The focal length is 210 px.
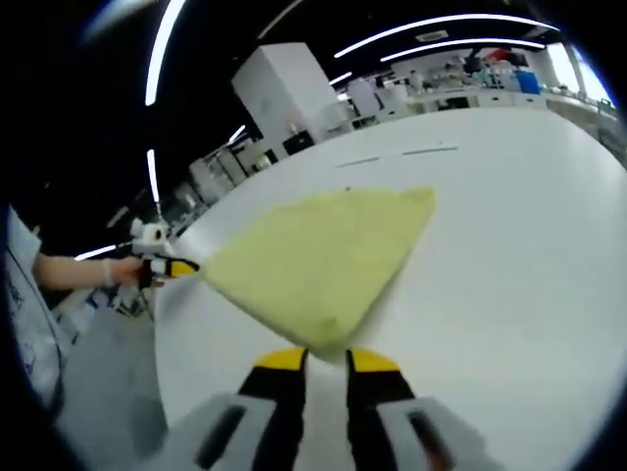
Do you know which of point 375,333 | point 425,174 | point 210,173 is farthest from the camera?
point 210,173

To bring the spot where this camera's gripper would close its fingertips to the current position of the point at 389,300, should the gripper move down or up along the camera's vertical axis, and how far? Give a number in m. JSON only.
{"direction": "up", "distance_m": 0.021}

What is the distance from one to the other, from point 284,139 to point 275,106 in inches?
22.77

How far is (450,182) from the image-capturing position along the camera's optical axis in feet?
0.70

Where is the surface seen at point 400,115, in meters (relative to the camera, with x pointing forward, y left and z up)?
(1.787, -0.843, 1.518)

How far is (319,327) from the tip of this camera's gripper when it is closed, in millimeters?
23

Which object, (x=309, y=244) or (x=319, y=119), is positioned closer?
(x=309, y=244)

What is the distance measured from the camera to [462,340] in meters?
0.09

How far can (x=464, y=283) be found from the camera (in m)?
0.12

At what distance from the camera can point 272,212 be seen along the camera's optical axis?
42.1cm

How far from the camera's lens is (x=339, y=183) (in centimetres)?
38.2

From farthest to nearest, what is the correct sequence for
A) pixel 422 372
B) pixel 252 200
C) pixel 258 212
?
pixel 252 200
pixel 258 212
pixel 422 372

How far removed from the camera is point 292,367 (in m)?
0.09

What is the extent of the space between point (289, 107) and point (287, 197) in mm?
2695

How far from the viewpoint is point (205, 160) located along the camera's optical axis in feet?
15.87

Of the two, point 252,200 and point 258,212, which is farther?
point 252,200

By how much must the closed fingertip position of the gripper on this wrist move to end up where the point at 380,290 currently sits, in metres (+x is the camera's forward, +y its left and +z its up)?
(0.019, -0.031, 0.027)

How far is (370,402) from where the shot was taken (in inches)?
2.32

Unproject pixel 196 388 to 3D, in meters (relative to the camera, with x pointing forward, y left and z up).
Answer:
(0.145, 0.130, -0.138)

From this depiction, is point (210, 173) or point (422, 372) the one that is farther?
point (210, 173)

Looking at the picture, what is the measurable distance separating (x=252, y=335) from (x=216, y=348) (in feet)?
0.18

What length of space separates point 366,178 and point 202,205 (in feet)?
20.14

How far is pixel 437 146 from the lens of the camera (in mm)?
320

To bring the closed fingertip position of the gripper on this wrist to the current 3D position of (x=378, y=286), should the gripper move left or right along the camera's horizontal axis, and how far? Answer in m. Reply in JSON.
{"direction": "right", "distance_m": 0.030}

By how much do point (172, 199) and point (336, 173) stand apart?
6098mm

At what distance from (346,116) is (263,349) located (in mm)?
2785

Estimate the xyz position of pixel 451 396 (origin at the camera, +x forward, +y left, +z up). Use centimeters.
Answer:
(7.0, -6.5, -7.3)
